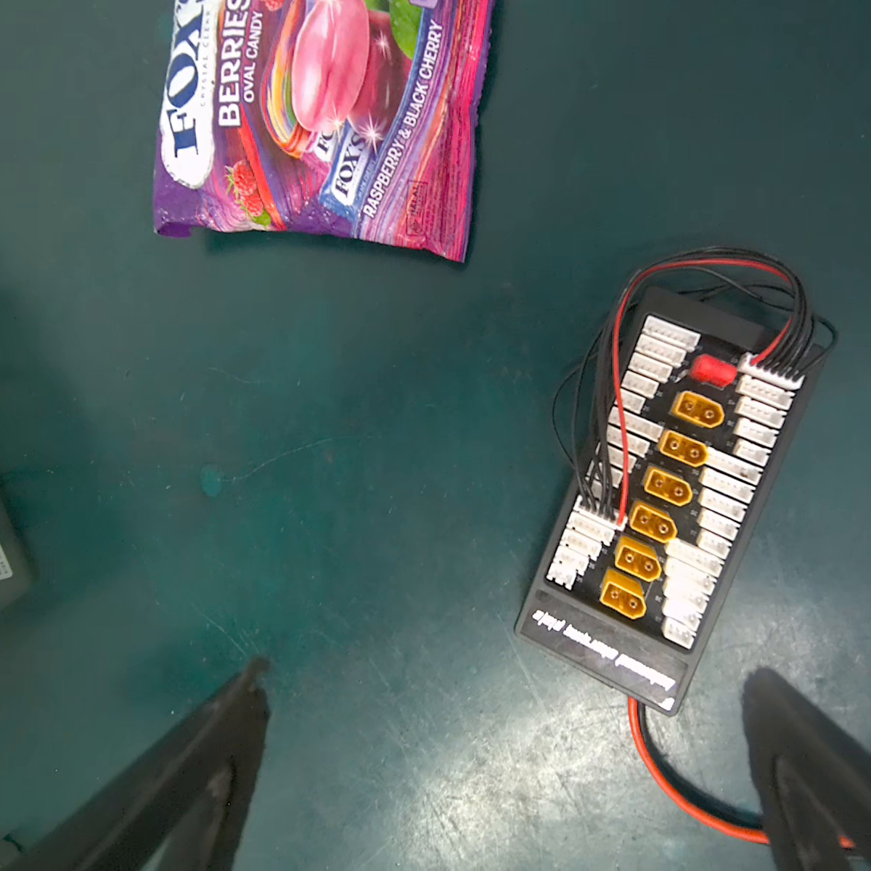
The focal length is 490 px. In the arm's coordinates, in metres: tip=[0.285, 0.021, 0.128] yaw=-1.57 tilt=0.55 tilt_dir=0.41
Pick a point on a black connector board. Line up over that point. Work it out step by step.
Black connector board: at (628, 594)
Going straight down, the gripper lands at: (558, 568)
Error right in the picture ≈ 0.026 m
Error up in the picture ≈ -0.007 m
Picture right, in the arm's axes = (cos(yaw), sin(yaw)) = (cos(-1.57), sin(-1.57)) = (0.001, -1.000)
Picture up, in the arm's axes = (-sin(yaw), cos(yaw)) = (1.000, 0.001)
Move = error right × picture right + error up × picture up = 0.026 × (0.001, -1.000) + (-0.007) × (1.000, 0.001) = (-0.007, -0.026) m
Goal = tip + move = (0.285, 0.021) + (-0.007, -0.026) = (0.278, -0.005) m
Length of the move = √((-0.007)² + (-0.026)²) = 0.027 m
Already lined up (within 0.02 m)? 0.027 ≥ 0.02, so no
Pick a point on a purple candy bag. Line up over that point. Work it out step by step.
Purple candy bag: at (318, 98)
Going straight down, the gripper lands at: (558, 568)
Error right in the picture ≈ -0.095 m
Error up in the picture ≈ 0.177 m
Picture right, in the arm's axes = (cos(yaw), sin(yaw)) = (cos(-1.57), sin(-1.57)) = (0.001, -1.000)
Picture up, in the arm's axes = (-sin(yaw), cos(yaw)) = (1.000, 0.001)
Move = error right × picture right + error up × picture up = -0.095 × (0.001, -1.000) + 0.177 × (1.000, 0.001) = (0.177, 0.095) m
Goal = tip + move = (0.285, 0.021) + (0.177, 0.095) = (0.462, 0.116) m
Length of the move = √(0.177² + 0.095²) = 0.201 m
Already lined up (within 0.02 m)? 0.201 ≥ 0.02, so no
